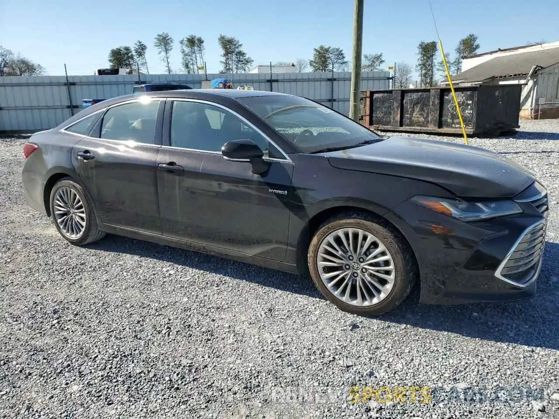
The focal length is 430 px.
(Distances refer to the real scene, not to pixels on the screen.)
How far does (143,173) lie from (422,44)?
73.3 meters

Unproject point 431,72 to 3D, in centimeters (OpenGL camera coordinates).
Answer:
(2446, 2207, -6956)

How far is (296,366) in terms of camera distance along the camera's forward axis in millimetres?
2643

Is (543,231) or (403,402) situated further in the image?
(543,231)

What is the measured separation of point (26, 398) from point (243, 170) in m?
2.08

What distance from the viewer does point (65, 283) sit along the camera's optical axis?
3895mm

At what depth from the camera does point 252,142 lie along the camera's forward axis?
11.1 ft

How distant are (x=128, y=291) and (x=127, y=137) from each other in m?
1.55

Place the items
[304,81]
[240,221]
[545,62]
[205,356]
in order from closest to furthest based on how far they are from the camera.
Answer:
[205,356]
[240,221]
[304,81]
[545,62]

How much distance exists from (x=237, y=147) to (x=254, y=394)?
1.76 meters

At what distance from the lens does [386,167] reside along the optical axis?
306 centimetres

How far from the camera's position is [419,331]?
300cm

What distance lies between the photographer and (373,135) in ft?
14.1

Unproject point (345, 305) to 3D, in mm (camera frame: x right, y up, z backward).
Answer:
(493, -719, -3248)

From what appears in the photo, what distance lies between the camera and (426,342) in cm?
287

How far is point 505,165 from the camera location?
3367 millimetres

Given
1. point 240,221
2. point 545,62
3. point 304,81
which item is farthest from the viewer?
point 545,62

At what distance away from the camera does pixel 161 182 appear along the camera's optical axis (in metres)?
3.92

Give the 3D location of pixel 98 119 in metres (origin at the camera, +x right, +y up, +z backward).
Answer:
(-1.91, 0.95, -4.57)

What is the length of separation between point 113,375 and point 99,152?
2.50 meters

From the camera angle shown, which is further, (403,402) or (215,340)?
(215,340)

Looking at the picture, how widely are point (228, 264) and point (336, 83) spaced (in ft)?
69.3

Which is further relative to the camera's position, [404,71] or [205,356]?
[404,71]
